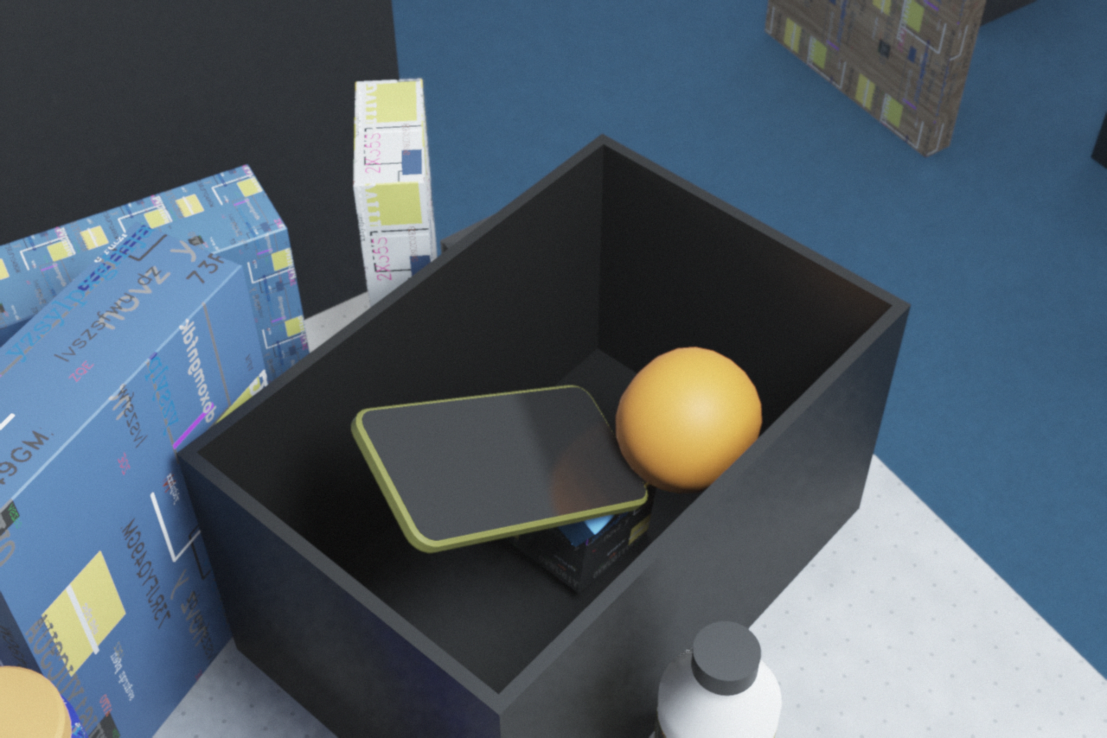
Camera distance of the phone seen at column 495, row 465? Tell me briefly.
It's about 71.2 centimetres away.

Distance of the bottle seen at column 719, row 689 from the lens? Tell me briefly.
I'd estimate 65.2 centimetres.

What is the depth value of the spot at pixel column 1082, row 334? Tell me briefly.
The depth is 223.6 centimetres.

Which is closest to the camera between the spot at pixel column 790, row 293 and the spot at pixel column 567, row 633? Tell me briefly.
Closer: the spot at pixel column 567, row 633

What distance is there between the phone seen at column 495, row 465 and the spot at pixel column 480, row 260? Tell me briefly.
Best guess: 12.7 centimetres.

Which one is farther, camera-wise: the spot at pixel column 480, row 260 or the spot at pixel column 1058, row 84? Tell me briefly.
Farther: the spot at pixel column 1058, row 84

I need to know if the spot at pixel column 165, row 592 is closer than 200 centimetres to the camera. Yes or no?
yes

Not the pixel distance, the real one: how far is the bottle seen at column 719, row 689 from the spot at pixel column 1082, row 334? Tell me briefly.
Around 174.9 centimetres, point to point.

